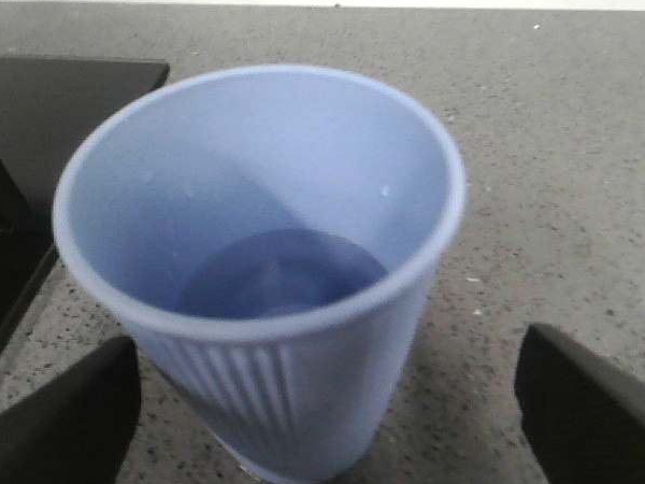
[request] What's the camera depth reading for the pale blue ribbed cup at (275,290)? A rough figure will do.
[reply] In this image, the depth of the pale blue ribbed cup at (275,290) is roughly 167 mm.
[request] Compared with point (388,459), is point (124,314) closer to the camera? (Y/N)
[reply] Y
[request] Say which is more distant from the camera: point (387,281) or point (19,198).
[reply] Measured from the camera, the farther of point (387,281) and point (19,198) is point (19,198).
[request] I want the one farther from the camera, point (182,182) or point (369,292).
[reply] Of the pair point (182,182) and point (369,292), the one farther out is point (182,182).
